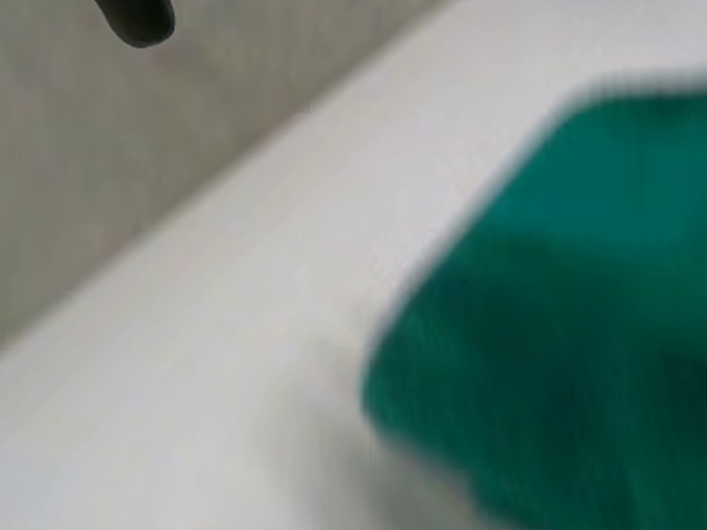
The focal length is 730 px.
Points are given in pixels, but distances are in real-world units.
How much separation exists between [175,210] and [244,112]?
10.8cm

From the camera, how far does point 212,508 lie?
301 millimetres

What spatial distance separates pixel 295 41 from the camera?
67.5 centimetres

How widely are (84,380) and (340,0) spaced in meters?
0.41

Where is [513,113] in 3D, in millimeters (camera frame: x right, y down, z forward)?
(96, -91, 425)

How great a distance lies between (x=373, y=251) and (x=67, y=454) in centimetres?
19.3

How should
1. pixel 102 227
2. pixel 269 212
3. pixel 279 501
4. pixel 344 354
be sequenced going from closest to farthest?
pixel 279 501 → pixel 344 354 → pixel 269 212 → pixel 102 227

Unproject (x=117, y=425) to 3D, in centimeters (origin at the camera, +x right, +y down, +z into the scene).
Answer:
(-12.2, 8.3, 40.2)

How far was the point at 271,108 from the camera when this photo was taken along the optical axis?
68.1cm

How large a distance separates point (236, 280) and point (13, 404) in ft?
0.59

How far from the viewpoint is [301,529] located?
0.871 feet

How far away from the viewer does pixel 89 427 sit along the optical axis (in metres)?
0.42

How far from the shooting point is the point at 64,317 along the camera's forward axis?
1.999 feet

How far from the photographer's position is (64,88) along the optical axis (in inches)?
23.71

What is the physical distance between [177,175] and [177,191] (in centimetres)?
1.5

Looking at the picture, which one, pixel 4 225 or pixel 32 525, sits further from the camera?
pixel 4 225

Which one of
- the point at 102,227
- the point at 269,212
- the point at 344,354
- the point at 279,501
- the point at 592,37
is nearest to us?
the point at 279,501

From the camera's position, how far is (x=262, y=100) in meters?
0.67

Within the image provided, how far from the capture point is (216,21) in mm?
640

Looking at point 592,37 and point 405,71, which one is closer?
point 592,37

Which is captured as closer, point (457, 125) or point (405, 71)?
point (457, 125)

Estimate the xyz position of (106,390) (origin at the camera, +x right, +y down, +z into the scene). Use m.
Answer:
(-0.142, 0.072, 0.445)

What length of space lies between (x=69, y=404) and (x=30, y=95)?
0.882 feet
